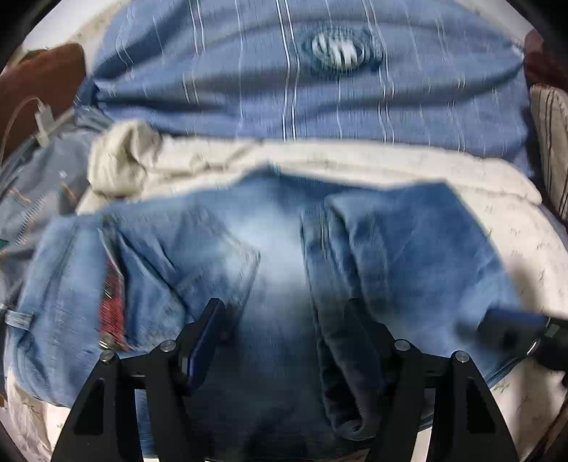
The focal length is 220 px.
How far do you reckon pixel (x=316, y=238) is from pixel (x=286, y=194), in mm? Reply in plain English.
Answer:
My estimate is 51 mm.
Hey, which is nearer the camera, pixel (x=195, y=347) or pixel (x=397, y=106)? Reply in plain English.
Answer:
Pixel (x=195, y=347) sits closer.
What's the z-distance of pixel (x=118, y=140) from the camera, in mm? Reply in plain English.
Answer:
I'd say 218 mm.
